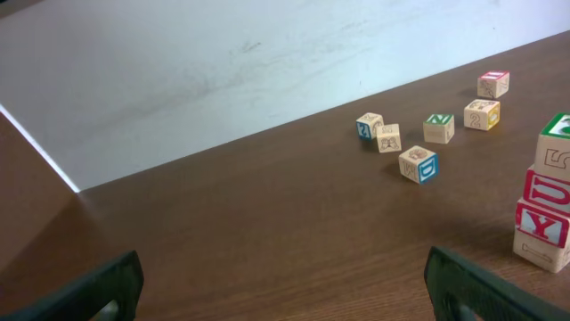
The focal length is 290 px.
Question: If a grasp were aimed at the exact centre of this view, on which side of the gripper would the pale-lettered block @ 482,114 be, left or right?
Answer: Right.

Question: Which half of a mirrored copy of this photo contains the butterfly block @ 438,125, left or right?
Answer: Left.

